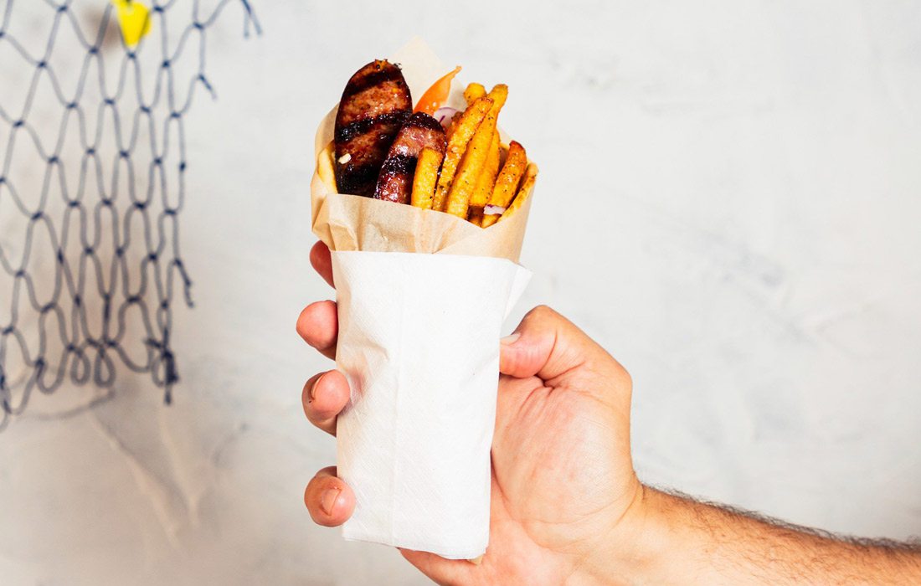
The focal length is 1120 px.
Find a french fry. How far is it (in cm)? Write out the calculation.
Pixel: (475, 156)
Opposite edges: (453, 214), (503, 84)
Size in pixels = sqrt((503 - 453)^2 + (214 - 84)^2) = 139 px
Actual size ≈ 5.7 cm
Depth = focal length * actual size / size in pixels = 1120 * 5.7 / 139 = 45.9 cm
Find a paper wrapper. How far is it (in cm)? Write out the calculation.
Pixel: (417, 354)
Opposite edges: (398, 52), (429, 549)
Size in pixels = sqrt((429 - 398)^2 + (549 - 52)^2) = 498 px
Actual size ≈ 20.6 cm
Depth = focal length * actual size / size in pixels = 1120 * 20.6 / 498 = 46.3 cm
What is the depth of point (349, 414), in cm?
47.9
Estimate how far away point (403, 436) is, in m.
0.462
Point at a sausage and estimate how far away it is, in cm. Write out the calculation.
Pixel: (369, 125)
Opposite edges: (349, 192), (386, 61)
Size in pixels = sqrt((386 - 349)^2 + (192 - 61)^2) = 136 px
Actual size ≈ 5.8 cm
Depth = focal length * actual size / size in pixels = 1120 * 5.8 / 136 = 47.8 cm
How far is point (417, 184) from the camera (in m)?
0.452
